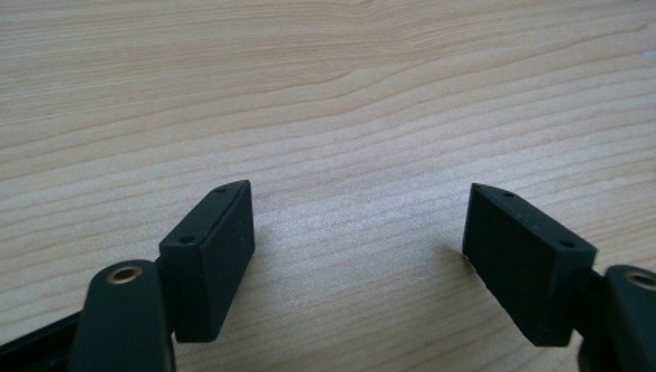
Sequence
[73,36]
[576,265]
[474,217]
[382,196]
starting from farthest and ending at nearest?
[73,36] → [382,196] → [474,217] → [576,265]

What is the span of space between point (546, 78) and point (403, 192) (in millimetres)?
96

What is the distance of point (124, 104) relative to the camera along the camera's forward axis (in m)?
0.136

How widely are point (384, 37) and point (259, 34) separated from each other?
6.0cm

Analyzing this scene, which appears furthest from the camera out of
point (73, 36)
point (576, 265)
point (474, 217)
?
point (73, 36)

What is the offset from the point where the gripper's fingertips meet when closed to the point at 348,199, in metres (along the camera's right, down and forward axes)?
(-0.002, -0.003, 0.007)

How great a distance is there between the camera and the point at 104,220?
0.367ft

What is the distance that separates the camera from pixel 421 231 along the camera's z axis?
0.378 ft

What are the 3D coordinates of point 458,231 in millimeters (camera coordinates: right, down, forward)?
(45, 16, 116)

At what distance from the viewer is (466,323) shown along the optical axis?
101 mm

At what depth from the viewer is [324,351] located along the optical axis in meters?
0.096

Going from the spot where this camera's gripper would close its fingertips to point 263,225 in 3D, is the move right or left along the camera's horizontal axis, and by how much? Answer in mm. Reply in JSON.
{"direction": "left", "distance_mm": 31}

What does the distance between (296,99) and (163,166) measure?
5.9 cm

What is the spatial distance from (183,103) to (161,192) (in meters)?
0.042

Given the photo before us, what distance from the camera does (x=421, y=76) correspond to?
0.497 feet

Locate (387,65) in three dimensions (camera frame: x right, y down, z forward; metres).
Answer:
(0.027, -0.055, 0.154)

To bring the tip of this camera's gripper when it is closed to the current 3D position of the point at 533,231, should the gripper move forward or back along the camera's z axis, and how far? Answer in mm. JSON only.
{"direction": "back", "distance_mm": 45}

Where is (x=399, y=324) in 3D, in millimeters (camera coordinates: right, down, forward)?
(22, 41, 100)

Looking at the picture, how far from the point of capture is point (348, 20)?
0.167 meters

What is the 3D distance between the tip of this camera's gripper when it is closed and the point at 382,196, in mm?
13

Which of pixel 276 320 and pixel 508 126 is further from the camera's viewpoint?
pixel 508 126

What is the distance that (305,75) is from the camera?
14.9cm

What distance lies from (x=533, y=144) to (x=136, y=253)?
6.01 inches

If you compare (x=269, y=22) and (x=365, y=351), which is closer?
(x=365, y=351)

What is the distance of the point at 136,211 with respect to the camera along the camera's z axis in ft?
0.374

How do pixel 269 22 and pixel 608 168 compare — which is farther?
pixel 269 22

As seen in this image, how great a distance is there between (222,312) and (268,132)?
0.078 metres
